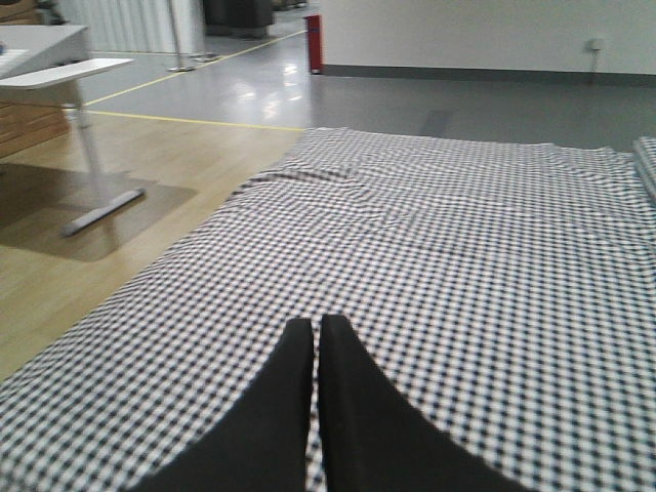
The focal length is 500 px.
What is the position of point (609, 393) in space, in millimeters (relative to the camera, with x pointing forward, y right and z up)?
(694, 396, -228)

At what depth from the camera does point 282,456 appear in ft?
0.216

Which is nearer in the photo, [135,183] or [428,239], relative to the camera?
[428,239]

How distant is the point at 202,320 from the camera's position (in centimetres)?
82.9

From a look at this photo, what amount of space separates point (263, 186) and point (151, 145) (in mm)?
2246

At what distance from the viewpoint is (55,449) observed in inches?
26.02

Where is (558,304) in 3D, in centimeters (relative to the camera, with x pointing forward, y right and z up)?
(86.9, 41.0, -13.7)

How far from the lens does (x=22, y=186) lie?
2.835 meters

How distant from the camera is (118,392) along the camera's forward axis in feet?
2.422

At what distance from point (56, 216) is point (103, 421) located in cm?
203.5

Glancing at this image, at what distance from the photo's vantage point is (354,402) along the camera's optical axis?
3.17 inches

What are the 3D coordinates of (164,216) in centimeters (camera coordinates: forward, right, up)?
(241.4, -71.5, 3.6)

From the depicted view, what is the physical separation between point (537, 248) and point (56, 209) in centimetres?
229.1

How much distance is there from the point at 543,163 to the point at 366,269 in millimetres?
757

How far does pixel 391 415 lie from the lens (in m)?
0.077

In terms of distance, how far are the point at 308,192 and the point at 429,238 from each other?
14.73 inches

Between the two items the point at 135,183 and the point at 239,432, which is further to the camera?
the point at 135,183

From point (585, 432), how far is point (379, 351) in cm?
27.7

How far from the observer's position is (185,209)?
8.121 feet

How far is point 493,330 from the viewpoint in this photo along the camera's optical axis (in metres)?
0.817

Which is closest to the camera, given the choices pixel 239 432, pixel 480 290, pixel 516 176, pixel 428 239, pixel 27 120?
pixel 239 432

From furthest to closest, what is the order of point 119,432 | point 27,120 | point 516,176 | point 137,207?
point 27,120, point 137,207, point 516,176, point 119,432

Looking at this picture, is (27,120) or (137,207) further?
(27,120)
